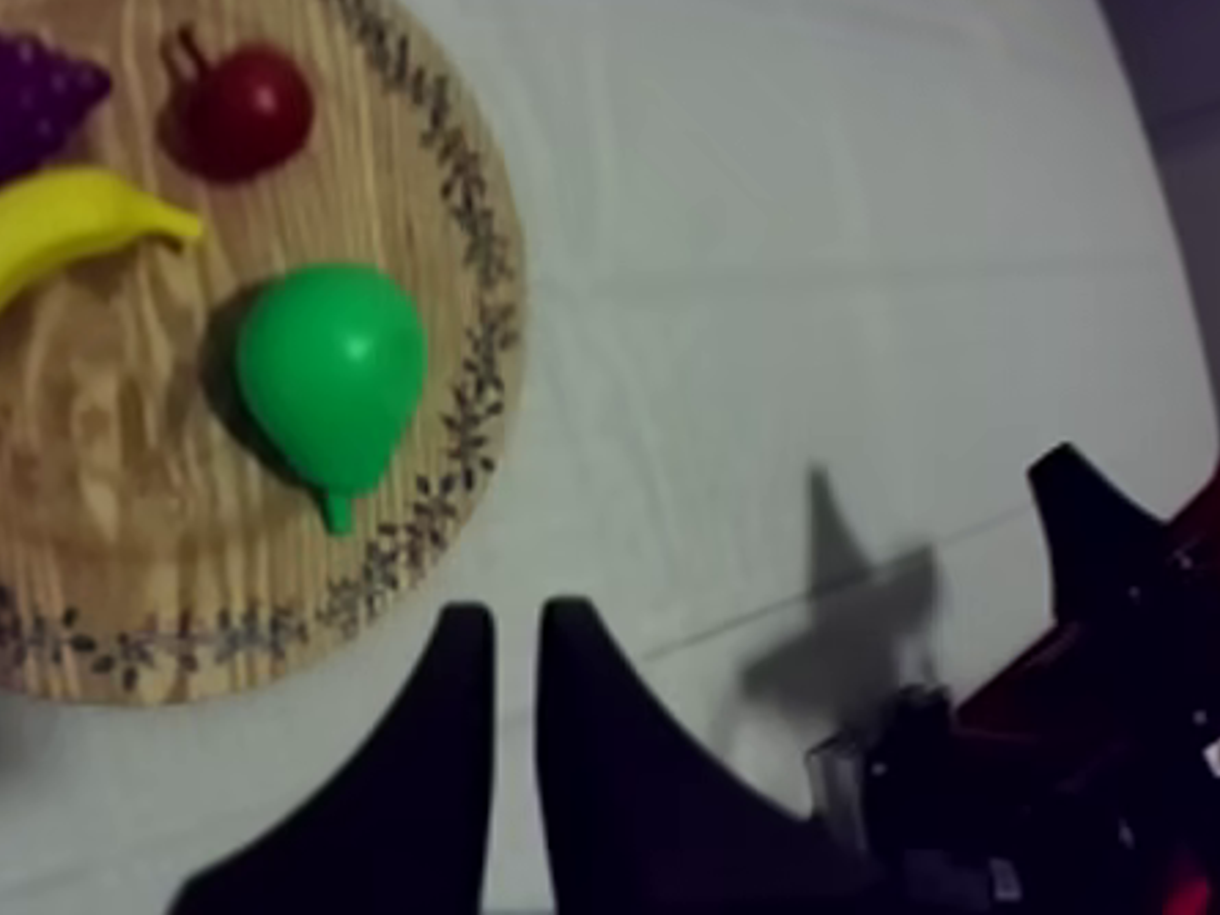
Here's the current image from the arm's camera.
[request] Determine whether the pear located at (335,341) is narrower than 2.8 centimetres.
[reply] no
[request] For the log: distance between the banana located at (67,215) and the small red fruit located at (239,127)? Round it.
[reply] approx 7 centimetres
[request] Report the depth value at the small red fruit located at (239,127). Round it.
[reply] Somewhere near 37 centimetres.
